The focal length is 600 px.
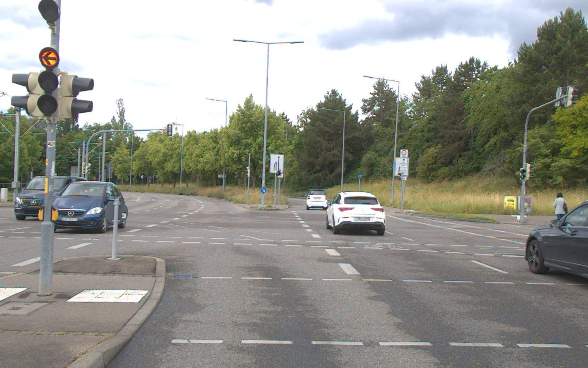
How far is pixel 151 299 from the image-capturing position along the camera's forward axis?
799cm

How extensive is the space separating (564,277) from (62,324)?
27.9 ft

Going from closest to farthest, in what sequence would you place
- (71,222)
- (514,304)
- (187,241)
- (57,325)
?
(57,325)
(514,304)
(187,241)
(71,222)

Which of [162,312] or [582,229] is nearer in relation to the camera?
[162,312]

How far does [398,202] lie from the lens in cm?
5384

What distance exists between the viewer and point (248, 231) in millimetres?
21319

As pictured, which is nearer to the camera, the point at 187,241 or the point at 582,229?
the point at 582,229

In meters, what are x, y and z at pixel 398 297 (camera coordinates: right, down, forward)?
(1.46, 1.52, 8.42)

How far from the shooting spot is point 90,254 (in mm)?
12881

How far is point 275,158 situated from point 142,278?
43.9 m

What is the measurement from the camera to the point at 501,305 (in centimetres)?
804

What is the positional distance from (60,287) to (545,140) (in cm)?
4835

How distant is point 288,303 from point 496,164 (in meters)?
60.0

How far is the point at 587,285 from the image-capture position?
32.8 ft

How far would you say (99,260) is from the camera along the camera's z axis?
10859mm

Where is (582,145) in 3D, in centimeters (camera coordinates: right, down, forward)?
(2245, -283, 4694)

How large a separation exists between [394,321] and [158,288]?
3.64m

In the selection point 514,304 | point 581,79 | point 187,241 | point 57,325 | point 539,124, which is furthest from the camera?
point 539,124

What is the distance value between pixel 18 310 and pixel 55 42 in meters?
3.28

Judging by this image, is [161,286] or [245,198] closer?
[161,286]

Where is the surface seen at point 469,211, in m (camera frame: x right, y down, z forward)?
(11.64, 1.71, 39.97)

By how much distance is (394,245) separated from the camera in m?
16.8

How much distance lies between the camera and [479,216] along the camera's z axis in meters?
34.7
